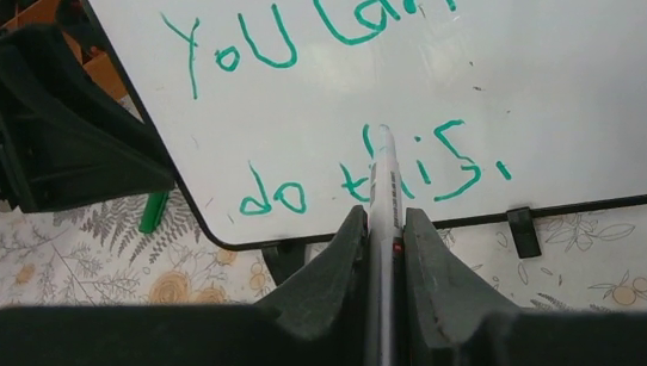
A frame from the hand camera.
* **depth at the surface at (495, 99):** 253 mm
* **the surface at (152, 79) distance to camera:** 317 mm
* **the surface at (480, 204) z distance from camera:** 287 mm
